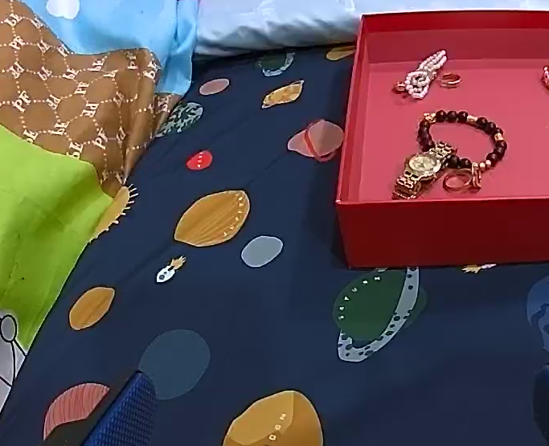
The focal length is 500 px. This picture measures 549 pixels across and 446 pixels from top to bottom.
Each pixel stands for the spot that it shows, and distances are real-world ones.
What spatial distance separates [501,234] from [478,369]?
68mm

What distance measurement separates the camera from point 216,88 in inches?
18.18

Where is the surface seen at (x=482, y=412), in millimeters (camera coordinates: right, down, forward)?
(89, 84, 192)

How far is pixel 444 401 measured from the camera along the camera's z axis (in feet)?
0.658

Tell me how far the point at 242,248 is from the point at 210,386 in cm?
9.1

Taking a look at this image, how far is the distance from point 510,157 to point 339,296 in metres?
0.153

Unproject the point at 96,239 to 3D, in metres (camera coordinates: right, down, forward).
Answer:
(-0.129, 0.012, 0.340)

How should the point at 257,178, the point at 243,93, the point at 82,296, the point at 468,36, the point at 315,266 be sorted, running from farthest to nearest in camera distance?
the point at 243,93, the point at 468,36, the point at 257,178, the point at 82,296, the point at 315,266

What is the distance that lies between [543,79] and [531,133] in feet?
0.259

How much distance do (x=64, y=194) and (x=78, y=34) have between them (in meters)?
0.201

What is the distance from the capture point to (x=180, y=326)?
0.265 meters

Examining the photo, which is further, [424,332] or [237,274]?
[237,274]

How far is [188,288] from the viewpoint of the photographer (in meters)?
0.283

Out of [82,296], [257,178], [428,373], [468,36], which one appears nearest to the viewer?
[428,373]

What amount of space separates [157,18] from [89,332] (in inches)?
12.08

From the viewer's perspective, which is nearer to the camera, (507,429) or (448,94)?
(507,429)

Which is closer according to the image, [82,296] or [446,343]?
[446,343]

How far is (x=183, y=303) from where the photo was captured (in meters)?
0.276

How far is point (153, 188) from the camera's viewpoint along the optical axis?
365 millimetres

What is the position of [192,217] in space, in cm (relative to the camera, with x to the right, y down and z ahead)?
(-5.5, -0.4, 32.7)

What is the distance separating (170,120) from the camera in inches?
17.20

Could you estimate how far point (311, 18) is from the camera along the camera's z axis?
439mm

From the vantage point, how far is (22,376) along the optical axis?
0.874 feet
